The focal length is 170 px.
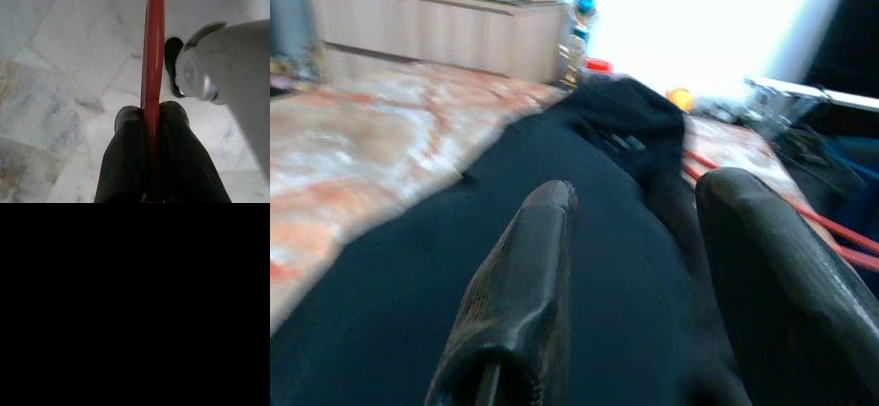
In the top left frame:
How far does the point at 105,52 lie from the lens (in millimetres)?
583

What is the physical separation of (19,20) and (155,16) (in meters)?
0.704

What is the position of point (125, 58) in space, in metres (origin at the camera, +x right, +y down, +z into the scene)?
(-0.040, -0.151, 0.580)

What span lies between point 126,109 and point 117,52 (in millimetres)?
525

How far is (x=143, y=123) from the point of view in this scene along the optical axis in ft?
0.242

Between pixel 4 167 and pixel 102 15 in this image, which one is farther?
pixel 4 167

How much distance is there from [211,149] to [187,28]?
0.445 metres

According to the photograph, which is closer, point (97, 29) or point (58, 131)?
point (97, 29)

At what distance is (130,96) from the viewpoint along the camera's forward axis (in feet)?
2.000

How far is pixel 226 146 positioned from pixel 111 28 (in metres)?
0.588

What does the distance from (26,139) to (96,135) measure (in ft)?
0.975

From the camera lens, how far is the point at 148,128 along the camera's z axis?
0.074m

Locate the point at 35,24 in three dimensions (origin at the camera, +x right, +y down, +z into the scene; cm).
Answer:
(-35.3, -27.2, 58.3)

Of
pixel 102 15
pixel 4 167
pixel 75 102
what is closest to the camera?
pixel 102 15

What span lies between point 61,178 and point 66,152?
129 millimetres

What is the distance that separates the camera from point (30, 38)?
0.596 meters

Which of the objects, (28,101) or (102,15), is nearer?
(102,15)

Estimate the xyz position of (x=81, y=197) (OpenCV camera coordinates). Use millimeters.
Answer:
(-238, 404, 730)

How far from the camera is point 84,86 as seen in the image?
24.33 inches

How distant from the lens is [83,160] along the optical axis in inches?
27.07

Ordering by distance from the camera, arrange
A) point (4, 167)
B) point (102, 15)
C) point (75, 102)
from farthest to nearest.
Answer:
point (4, 167) > point (75, 102) > point (102, 15)

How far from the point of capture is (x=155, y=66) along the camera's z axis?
7.6 cm

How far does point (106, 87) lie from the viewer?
0.612 metres
